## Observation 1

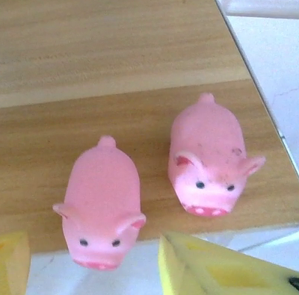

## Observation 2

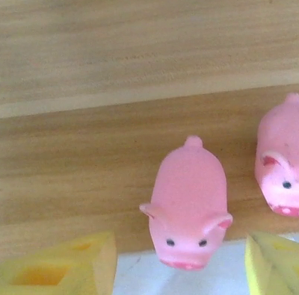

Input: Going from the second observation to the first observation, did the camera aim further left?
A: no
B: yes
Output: A: no
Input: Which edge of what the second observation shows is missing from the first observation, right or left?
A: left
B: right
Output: A: left
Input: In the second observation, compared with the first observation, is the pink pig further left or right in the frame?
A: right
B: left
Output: A: right
